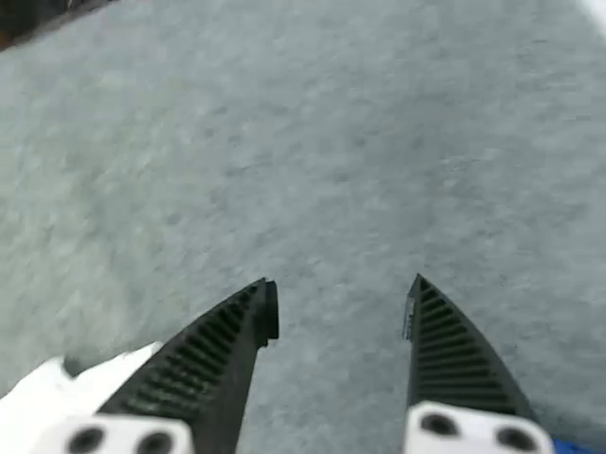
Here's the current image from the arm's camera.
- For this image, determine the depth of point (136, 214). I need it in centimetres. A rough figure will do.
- 30 cm
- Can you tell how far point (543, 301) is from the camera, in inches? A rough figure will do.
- 11 in
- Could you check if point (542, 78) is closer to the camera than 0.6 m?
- yes
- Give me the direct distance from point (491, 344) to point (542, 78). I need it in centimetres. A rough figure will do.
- 18 cm
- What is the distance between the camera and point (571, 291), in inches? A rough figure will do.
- 11 in
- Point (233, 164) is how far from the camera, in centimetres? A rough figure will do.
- 30 cm
